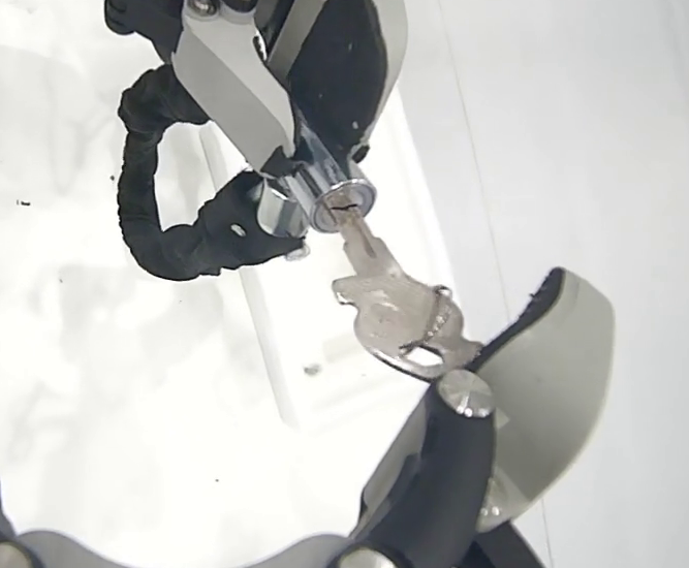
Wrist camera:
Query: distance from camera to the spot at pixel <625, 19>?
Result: approximately 1728 mm
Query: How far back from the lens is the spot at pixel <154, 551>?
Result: approximately 441 mm
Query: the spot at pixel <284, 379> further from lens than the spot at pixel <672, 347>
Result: nope
